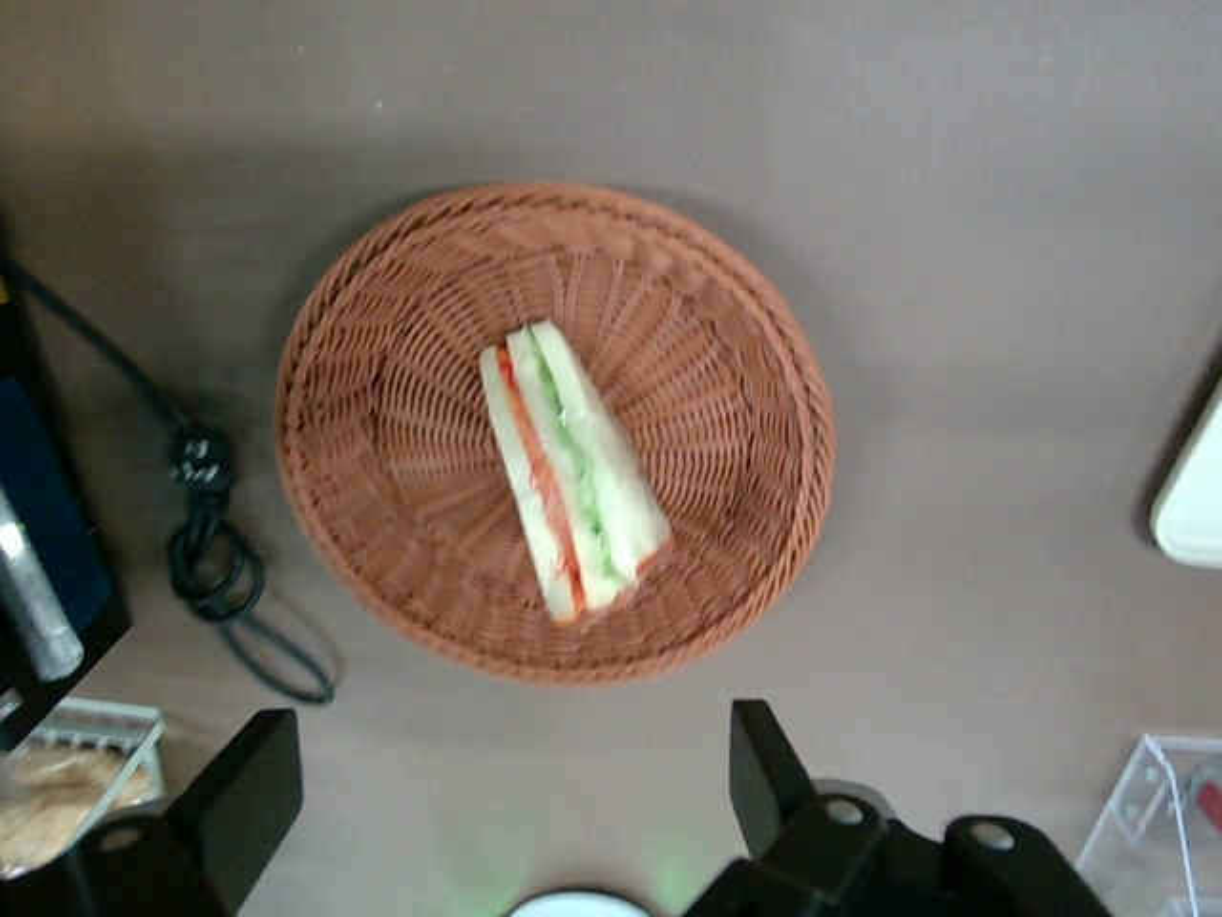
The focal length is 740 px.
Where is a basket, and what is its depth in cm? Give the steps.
Position in the image: (384, 344)
Edge pixels: (277, 433), (833, 433)
Size in the image = 833 - 277 = 556 px
Real size ≈ 28.8 cm
Distance from the camera = focal length × real size / size in the image = 740 × 28.8 / 556 = 38.3 cm
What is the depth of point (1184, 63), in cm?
33.7
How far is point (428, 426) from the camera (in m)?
0.427
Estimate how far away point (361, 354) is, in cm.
39.9
